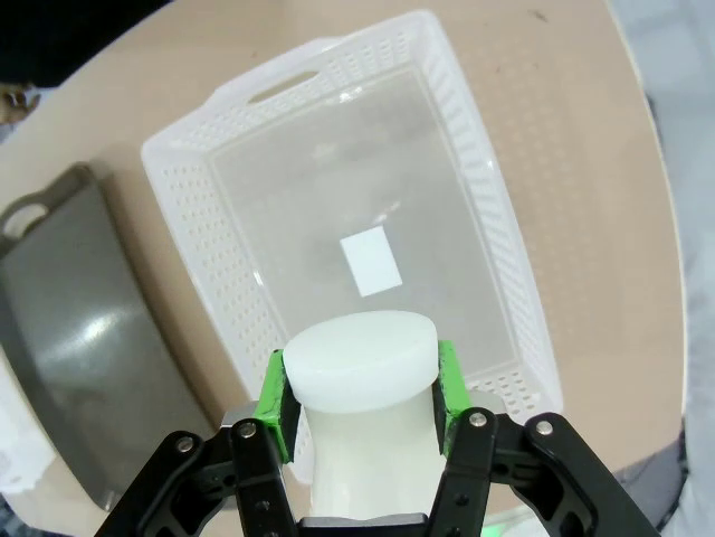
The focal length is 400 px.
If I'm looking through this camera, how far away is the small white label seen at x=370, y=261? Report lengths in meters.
~0.322 meters.

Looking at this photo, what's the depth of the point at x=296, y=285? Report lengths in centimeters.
~33.4 centimeters.

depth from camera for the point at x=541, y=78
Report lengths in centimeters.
~27.1 centimeters.

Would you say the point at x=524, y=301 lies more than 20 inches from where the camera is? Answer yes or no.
No.

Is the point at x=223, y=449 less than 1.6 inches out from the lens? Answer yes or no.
No.

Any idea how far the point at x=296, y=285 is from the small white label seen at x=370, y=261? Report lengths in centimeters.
~6.5 centimeters.

